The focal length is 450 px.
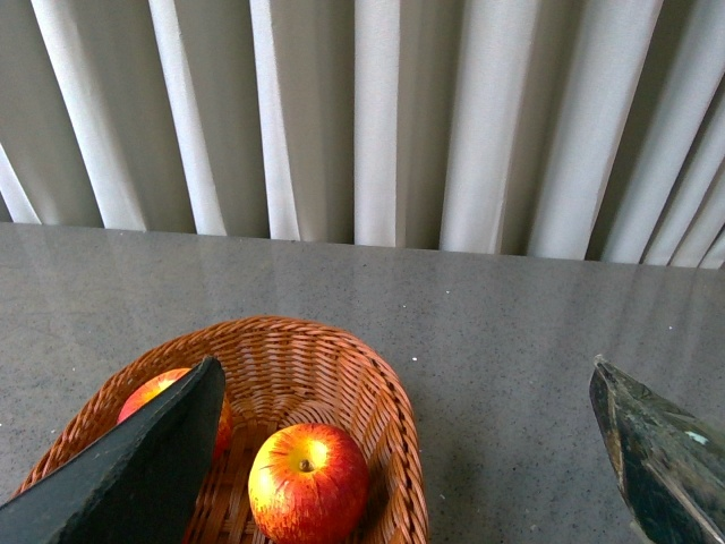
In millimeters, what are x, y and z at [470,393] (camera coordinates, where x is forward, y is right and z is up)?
(429, 103, -110)

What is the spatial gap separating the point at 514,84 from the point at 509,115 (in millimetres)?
36

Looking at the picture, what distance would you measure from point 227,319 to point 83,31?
39.8 cm

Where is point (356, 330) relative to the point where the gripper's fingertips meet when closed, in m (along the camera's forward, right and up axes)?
(0.408, -0.015, -0.038)

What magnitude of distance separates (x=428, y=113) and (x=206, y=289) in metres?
0.371

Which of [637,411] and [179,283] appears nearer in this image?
[637,411]

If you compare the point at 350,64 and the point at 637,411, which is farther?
the point at 350,64

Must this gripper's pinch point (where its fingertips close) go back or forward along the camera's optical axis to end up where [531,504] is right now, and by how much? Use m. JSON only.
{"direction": "forward", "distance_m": 0.230}

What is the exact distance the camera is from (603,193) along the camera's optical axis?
60.3cm

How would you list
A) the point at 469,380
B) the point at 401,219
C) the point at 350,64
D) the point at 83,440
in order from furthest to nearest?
the point at 401,219 > the point at 350,64 > the point at 469,380 > the point at 83,440

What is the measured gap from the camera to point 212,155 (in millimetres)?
634

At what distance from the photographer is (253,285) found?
595 millimetres

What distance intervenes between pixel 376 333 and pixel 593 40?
41.3 centimetres

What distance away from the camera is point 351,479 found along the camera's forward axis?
0.264 meters

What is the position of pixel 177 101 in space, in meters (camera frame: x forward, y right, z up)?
(0.589, -0.242, 0.231)

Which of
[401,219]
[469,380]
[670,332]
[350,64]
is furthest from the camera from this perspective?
[401,219]

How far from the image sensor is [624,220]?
2.068 feet

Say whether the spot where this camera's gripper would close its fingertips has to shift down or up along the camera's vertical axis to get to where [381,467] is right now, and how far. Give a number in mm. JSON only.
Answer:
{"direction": "down", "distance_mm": 107}

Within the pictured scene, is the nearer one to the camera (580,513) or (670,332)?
(580,513)

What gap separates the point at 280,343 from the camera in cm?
40.0

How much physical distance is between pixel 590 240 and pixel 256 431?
551 millimetres

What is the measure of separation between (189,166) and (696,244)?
72.3cm

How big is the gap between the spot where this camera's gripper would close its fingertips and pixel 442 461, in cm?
29.6

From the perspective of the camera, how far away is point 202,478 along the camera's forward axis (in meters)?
0.090

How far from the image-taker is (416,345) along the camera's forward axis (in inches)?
19.24

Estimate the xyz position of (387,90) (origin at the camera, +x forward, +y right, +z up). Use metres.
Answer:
(0.551, 0.032, 0.229)

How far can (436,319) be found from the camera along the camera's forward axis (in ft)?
1.738
